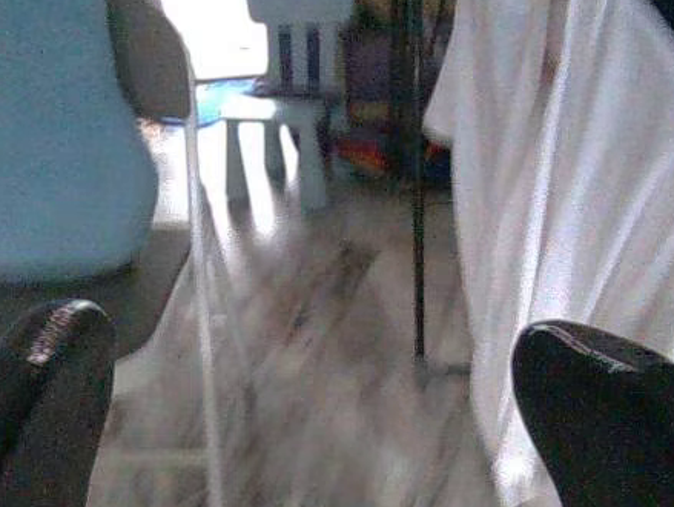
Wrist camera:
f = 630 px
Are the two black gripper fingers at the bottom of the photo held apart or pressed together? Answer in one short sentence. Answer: The gripper fingers are held apart.
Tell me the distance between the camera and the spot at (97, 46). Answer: 798 mm
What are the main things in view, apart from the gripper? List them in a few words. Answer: white cloth, small pale chair, light blue item, thin dark pole, floor
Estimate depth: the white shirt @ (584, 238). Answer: 568 mm
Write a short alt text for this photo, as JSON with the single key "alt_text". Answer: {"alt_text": "Blurry view between two black gripper fingers of a floor, with white fabric hanging on the right, a light blue item on the left and a small pale chair in the background."}
